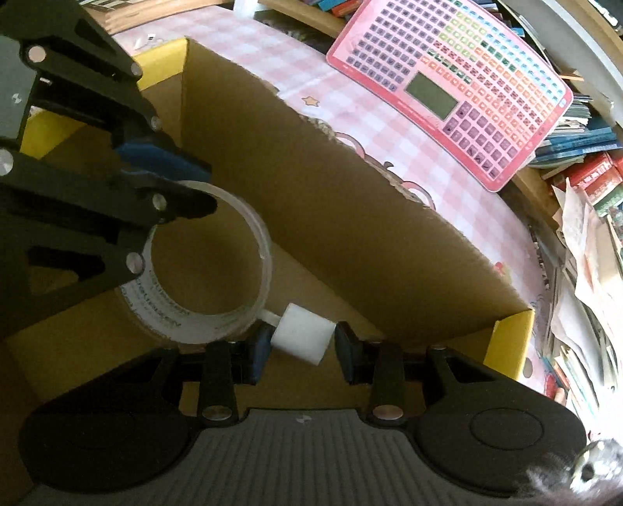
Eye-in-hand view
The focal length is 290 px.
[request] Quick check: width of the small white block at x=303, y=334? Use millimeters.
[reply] Just about 24mm.
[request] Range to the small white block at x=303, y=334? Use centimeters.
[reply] 13cm from the camera.
